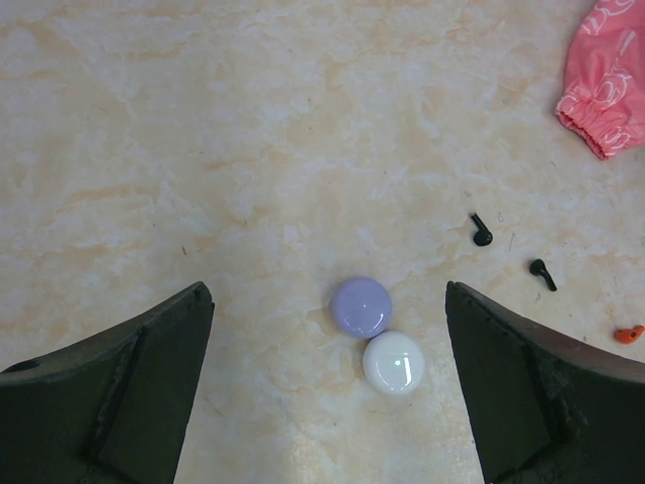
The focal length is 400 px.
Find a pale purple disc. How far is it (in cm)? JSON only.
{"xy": [361, 303], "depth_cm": 31.4}
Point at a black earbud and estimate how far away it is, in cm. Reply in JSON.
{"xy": [538, 267], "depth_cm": 35.5}
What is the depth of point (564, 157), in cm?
40.4
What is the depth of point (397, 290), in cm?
34.2
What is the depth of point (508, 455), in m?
0.10
